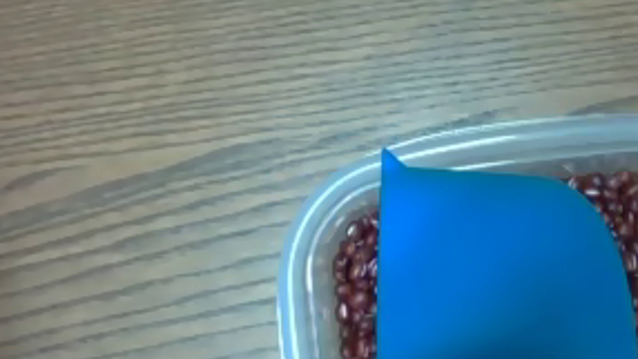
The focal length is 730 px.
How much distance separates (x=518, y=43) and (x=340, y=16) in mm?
76

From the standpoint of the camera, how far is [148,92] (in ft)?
1.051

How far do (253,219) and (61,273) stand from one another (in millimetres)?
84

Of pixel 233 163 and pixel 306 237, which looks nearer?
pixel 306 237

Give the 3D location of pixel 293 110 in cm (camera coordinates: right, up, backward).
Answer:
(-1.0, 2.9, -30.9)

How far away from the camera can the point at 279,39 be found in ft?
1.033

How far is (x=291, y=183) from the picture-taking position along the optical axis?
305 millimetres

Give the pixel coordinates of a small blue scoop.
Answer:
(498, 351)

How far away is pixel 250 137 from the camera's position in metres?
0.310

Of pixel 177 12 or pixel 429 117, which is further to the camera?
pixel 177 12

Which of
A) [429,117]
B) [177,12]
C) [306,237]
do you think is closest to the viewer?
[306,237]

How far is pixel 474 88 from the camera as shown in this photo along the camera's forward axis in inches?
11.76

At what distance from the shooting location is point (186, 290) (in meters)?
0.305

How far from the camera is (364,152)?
302 mm

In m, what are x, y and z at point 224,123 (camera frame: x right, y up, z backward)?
(-0.039, 0.023, -0.313)

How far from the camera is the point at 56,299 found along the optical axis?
31.3 centimetres

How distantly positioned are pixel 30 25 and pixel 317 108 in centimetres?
13.2

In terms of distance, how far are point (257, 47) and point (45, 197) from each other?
4.32 inches
